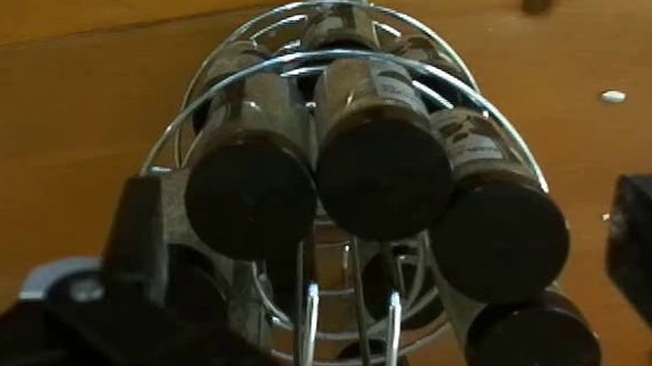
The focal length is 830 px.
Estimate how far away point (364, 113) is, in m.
0.265
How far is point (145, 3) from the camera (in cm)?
49.6
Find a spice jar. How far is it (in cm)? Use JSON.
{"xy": [499, 229], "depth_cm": 26.6}
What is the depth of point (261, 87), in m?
0.315
